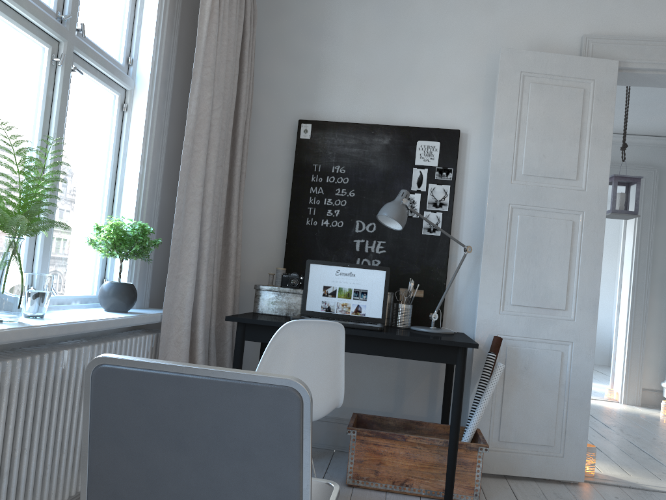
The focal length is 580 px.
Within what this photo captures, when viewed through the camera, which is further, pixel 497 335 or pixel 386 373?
pixel 386 373

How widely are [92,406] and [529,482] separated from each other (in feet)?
8.81

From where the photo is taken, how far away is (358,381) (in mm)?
3372

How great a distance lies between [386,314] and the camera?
3143 mm

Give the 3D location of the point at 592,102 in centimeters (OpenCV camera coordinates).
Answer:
(144, -88, 320)

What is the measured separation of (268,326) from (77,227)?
3.08 ft

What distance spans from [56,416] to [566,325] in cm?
252

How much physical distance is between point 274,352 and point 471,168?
1.83 meters

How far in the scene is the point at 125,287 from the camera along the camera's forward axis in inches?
94.1

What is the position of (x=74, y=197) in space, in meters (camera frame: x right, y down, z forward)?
(-1.06, -0.26, 2.37)

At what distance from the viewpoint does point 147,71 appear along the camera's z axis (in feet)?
8.76

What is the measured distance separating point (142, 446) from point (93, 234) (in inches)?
64.2

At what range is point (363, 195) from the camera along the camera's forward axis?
3.37 meters

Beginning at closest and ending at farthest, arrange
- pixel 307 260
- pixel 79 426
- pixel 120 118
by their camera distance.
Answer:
1. pixel 79 426
2. pixel 120 118
3. pixel 307 260

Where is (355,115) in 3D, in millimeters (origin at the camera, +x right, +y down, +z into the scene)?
(134, -867, 3451)

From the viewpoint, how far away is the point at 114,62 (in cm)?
253

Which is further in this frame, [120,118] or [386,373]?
[386,373]

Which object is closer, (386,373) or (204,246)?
(204,246)

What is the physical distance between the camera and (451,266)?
3339 millimetres

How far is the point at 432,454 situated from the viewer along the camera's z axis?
2.72 m

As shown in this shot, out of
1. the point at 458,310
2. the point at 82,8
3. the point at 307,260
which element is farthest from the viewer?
the point at 458,310

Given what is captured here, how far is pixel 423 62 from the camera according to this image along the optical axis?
134 inches

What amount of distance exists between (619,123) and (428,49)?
326cm
